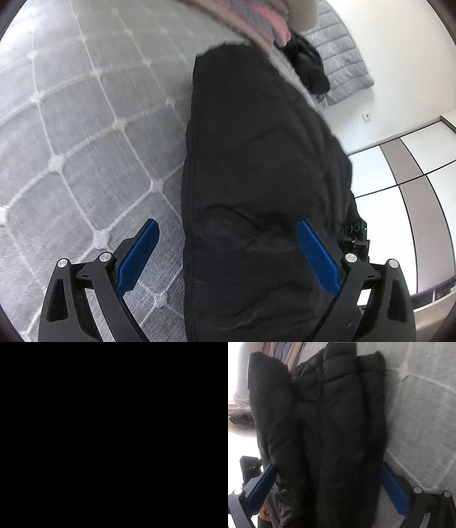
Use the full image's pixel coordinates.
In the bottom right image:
Prompt: I'd like to know the distance between the spot at pixel (229, 423) and the spot at pixel (250, 442). Report lengths in meters. Just the number.
Response: 0.85

Prompt: I'd like to know the distance between the spot at pixel (238, 457) and the spot at pixel (236, 433). Report lengths in meters. Just the number.
Response: 0.67

Prompt: I'd like to know the distance between the spot at pixel (230, 379) and the spot at pixel (293, 343). Report lengths in meters. Just the number.
Response: 2.12

Prompt: In this picture, how far from the camera is the spot at pixel (229, 423) in meters? Just the number.
Response: 1.78

